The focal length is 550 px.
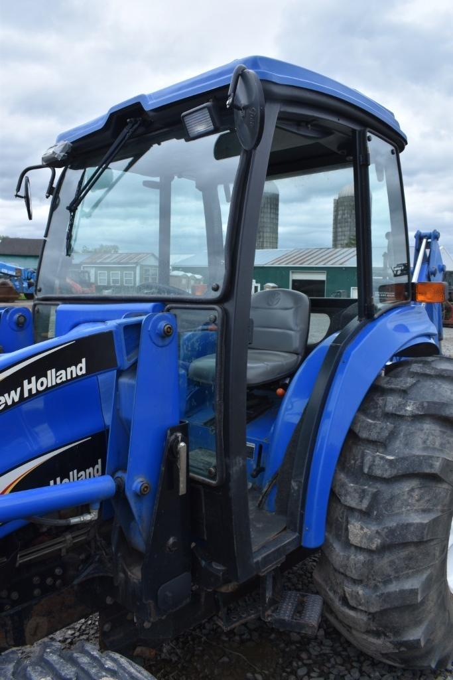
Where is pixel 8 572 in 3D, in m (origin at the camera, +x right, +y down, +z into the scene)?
(-0.71, 0.76, 1.78)

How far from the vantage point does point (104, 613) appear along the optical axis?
2.03 metres

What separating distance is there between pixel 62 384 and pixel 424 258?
461 cm

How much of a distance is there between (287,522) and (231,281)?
0.98 metres

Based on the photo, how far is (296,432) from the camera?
2.26m

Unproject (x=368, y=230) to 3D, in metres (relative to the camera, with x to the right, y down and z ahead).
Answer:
(0.65, -0.50, 2.50)

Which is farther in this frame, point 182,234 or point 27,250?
point 27,250

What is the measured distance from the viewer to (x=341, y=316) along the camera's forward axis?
276 centimetres

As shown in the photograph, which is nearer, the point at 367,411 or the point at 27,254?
the point at 367,411

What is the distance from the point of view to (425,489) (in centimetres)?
216

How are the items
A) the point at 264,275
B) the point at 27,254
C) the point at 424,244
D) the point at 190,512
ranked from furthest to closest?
the point at 27,254
the point at 424,244
the point at 264,275
the point at 190,512

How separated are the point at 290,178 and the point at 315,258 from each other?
479 mm

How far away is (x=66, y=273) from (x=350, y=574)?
1767 millimetres

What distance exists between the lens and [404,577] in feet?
6.91

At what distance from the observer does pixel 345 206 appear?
279cm

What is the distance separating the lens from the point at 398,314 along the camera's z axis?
2.72 meters

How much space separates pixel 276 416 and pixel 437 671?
1.33m

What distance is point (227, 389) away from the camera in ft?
6.15

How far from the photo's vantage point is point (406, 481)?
7.02ft

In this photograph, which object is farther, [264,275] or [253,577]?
[264,275]

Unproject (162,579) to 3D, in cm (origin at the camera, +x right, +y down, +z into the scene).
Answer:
(-22, 82, 186)

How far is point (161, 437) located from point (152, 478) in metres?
0.14

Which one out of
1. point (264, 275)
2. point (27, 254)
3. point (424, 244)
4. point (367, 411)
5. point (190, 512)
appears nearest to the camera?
point (190, 512)
